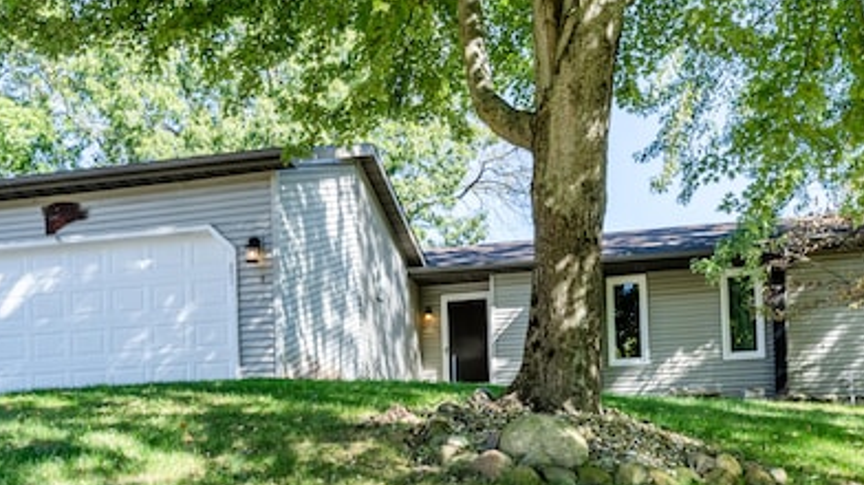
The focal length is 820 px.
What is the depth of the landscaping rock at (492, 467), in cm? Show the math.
Endpoints: (480, 476), (503, 453)
Real span: about 20.1 cm
Span in the image = sqrt((503 - 480)^2 + (476 - 453)^2) = 33 px
Depth = focal length * real span / span in the image = 820 * 20.1 / 33 = 499.5 cm
